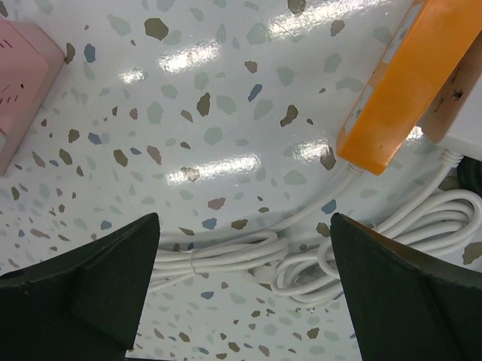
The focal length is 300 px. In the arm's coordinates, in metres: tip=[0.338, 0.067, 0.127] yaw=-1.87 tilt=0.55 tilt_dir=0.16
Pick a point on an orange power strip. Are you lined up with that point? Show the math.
Orange power strip: at (410, 83)
Where the gripper would land: (282, 154)
Offset right in the picture ≈ 0.079 m
Offset up in the picture ≈ 0.064 m
Picture right, in the arm's axes = (cos(yaw), sin(yaw)) = (cos(-1.87), sin(-1.87)) = (-0.295, -0.956)
Picture up, in the arm's axes = (-sin(yaw), cos(yaw)) = (0.956, -0.295)
Move = offset right × picture right + offset up × picture up = 0.079 × (-0.295, -0.956) + 0.064 × (0.956, -0.295) = (0.038, -0.094) m
New position = tip + move = (0.338, 0.067) + (0.038, -0.094) = (0.376, -0.027) m
Length of the move = √(0.038² + (-0.094)²) = 0.101 m
Lined up (within 0.02 m)? 0.101 ≥ 0.02, so no
